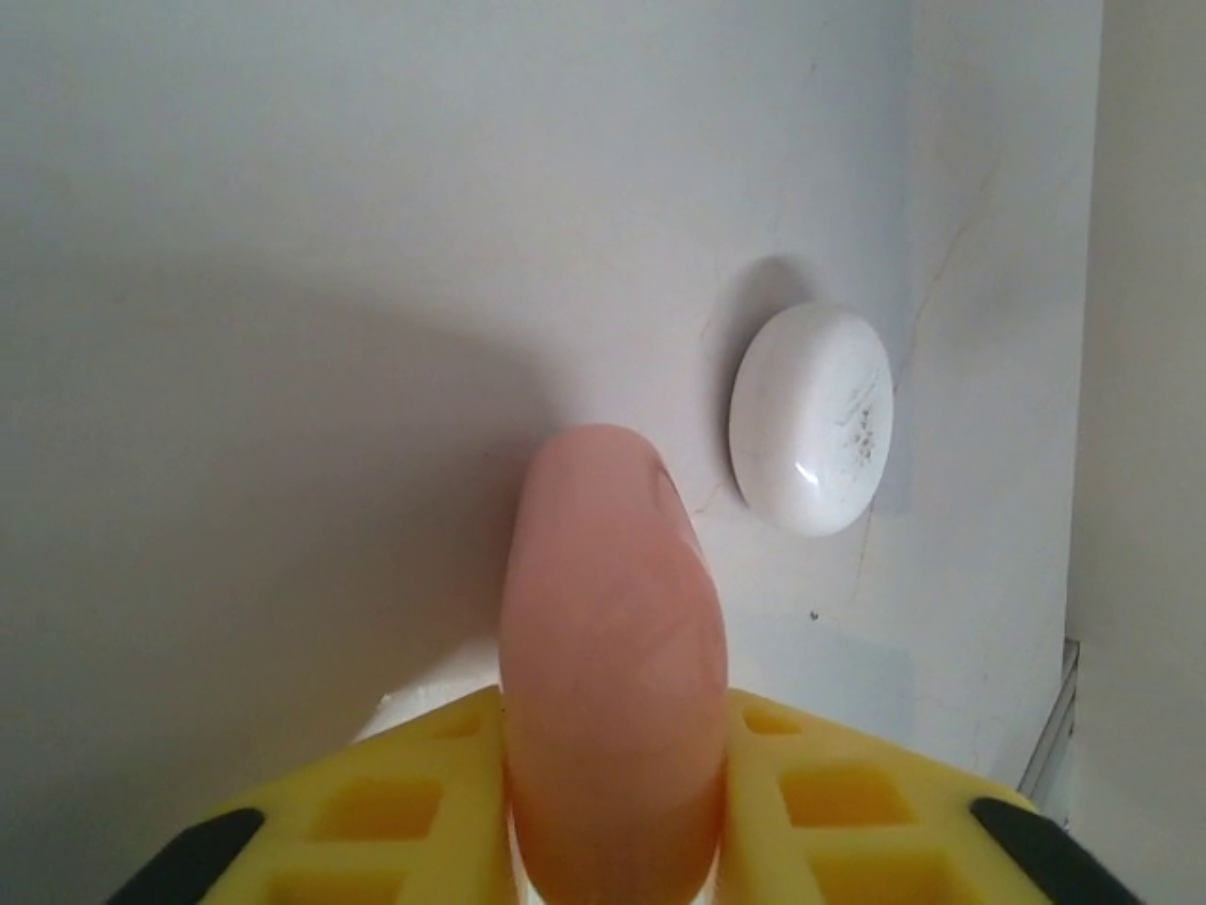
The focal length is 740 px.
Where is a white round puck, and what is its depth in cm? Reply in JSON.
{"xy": [811, 419], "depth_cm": 13.9}
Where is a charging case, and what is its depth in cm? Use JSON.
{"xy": [613, 660], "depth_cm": 5.8}
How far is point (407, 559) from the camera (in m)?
0.097
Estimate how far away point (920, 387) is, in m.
0.235
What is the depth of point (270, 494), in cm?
8.3
